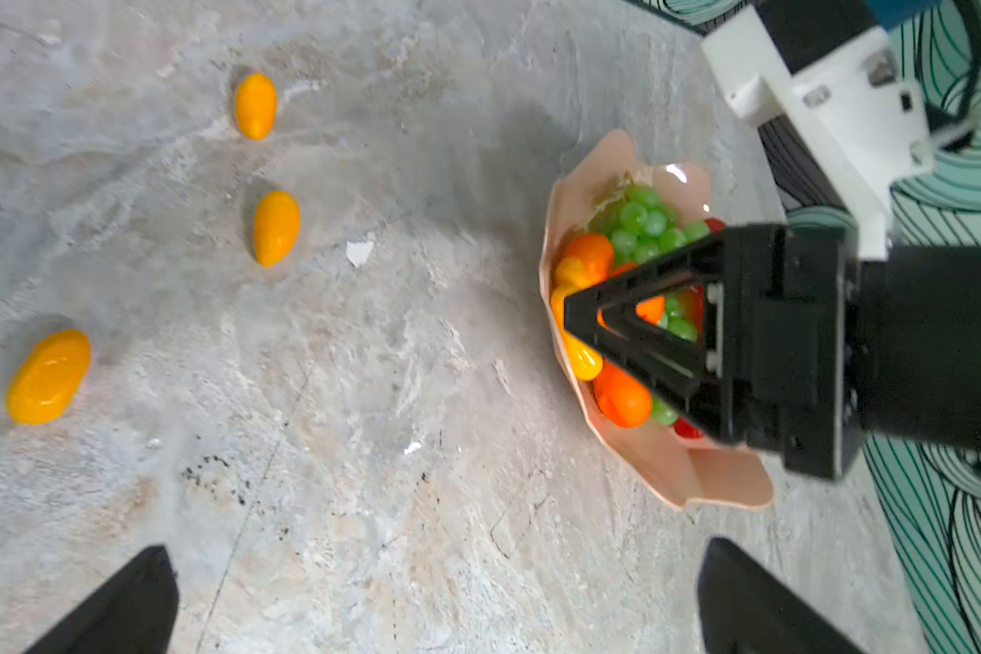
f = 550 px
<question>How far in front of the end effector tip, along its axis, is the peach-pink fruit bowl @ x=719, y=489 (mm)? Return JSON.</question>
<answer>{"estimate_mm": 187}</answer>
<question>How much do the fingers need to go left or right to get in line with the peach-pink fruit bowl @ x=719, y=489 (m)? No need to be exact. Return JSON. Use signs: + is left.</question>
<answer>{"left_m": -0.18}</answer>
